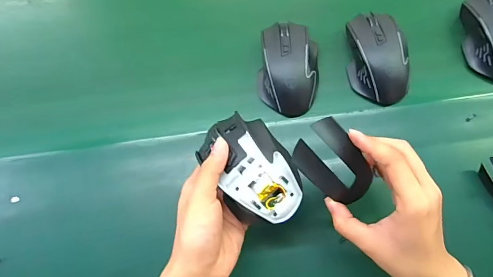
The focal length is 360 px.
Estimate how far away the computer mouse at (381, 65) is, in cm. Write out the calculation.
Edges: (377, 13), (381, 106)
True size ≈ 11.3 cm
Size in the image = √((381 − 377)² + (106 − 13)²) = 93 px
Distance from the camera = focal length × true size ÷ size in the image = 360 × 11.3 ÷ 93 = 43.7 cm
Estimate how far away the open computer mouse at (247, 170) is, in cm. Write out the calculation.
Edges: (218, 121), (285, 222)
True size ≈ 11.1 cm
Size in the image = √((285 − 218)² + (222 − 121)²) = 121 px
Distance from the camera = focal length × true size ÷ size in the image = 360 × 11.1 ÷ 121 = 33.0 cm
